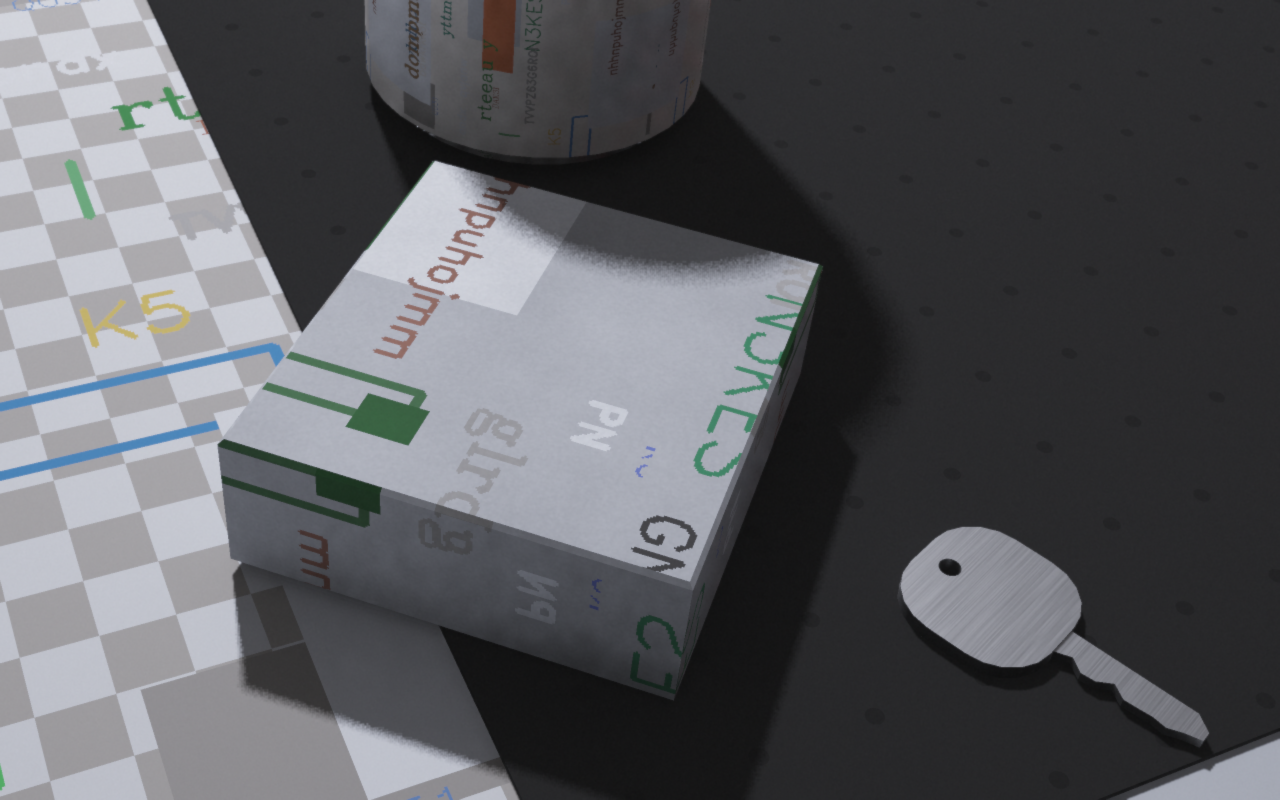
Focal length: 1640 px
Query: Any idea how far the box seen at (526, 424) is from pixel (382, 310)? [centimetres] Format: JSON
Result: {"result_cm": 3.6}
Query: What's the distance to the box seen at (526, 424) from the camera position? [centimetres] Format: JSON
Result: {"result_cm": 26.2}
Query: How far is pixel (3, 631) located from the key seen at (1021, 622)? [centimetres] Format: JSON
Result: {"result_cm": 16.5}
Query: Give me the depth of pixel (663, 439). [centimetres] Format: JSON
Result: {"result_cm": 26.2}
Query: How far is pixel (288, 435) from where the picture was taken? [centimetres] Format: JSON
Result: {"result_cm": 25.5}
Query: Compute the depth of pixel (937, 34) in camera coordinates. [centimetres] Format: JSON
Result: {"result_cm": 42.2}
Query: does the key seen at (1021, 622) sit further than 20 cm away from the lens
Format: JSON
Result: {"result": true}
